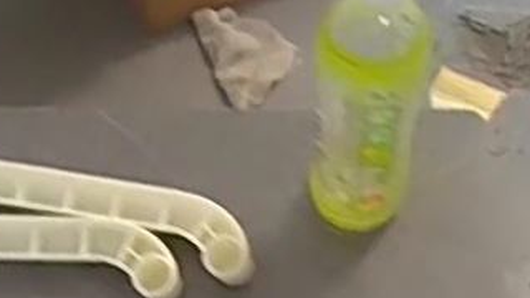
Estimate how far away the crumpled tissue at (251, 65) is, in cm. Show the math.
Endpoints: (195, 14), (276, 87)
Real size ~ 12.6 cm
Size in the image = sqrt((276 - 195)**2 + (87 - 14)**2) = 109 px
Focal length ~ 990 px
Distance from the camera = focal length * real size / size in the image = 990 * 12.6 / 109 = 114.4 cm
